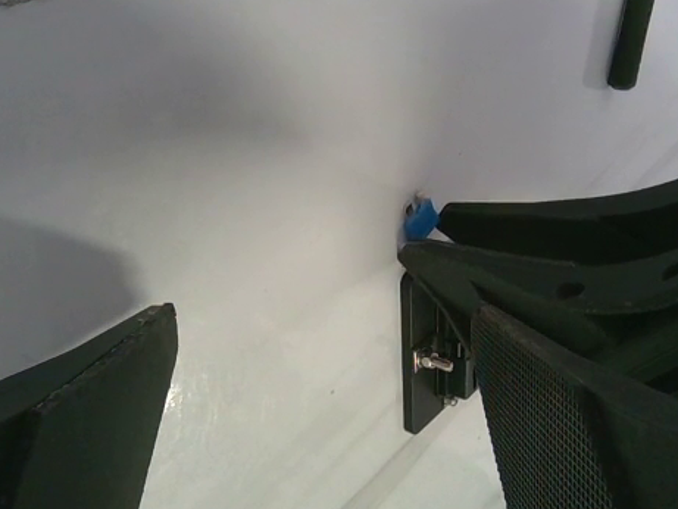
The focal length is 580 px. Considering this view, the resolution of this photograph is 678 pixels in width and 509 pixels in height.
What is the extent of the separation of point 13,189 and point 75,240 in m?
0.019

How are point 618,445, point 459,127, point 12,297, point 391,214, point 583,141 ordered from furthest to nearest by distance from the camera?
1. point 583,141
2. point 459,127
3. point 391,214
4. point 12,297
5. point 618,445

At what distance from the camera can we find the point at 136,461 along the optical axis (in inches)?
4.72

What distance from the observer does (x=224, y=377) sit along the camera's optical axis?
0.612 ft

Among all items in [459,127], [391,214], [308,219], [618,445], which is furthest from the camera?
[459,127]

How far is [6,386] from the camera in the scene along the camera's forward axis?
0.090m

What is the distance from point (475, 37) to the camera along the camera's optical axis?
0.252 meters

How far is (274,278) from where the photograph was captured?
0.193 meters

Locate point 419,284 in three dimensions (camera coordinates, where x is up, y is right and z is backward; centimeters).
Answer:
(-1.2, 3.3, -24.1)

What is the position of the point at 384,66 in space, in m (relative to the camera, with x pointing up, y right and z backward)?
(0.069, 0.017, -0.210)

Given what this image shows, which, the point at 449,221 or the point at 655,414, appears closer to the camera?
the point at 655,414

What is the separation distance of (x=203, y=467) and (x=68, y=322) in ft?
0.242

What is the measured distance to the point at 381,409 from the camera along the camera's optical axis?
0.863 ft

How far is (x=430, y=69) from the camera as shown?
0.232 metres

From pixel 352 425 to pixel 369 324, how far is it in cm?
4.6

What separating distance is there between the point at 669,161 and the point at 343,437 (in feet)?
1.614

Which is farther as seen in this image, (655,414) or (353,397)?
(353,397)

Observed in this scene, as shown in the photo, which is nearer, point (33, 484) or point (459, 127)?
point (33, 484)

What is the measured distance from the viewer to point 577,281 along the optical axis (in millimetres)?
180

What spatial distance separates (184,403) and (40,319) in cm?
5.5

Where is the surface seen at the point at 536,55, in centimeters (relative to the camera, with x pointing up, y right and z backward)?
(10.4, 10.3, -30.0)

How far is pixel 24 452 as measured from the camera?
77 mm

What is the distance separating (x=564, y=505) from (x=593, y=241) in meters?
0.138
